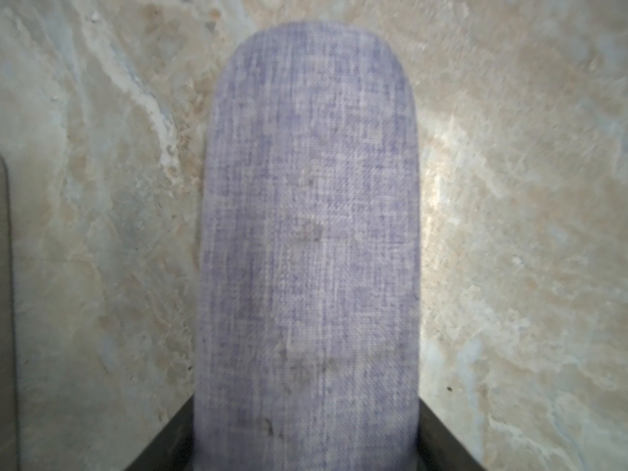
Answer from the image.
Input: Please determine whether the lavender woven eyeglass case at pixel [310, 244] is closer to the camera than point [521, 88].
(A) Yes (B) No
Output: (A) Yes
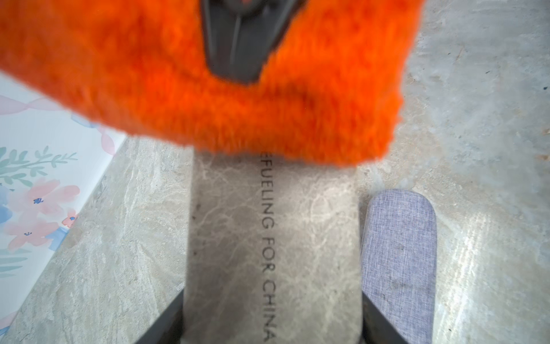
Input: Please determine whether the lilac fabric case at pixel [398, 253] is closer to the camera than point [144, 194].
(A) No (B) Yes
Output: (B) Yes
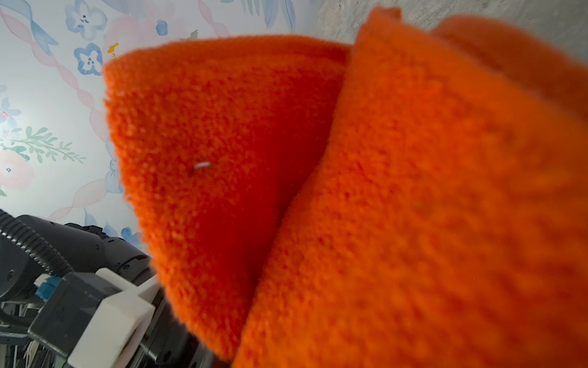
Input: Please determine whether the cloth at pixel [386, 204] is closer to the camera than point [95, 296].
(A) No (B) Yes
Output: (B) Yes
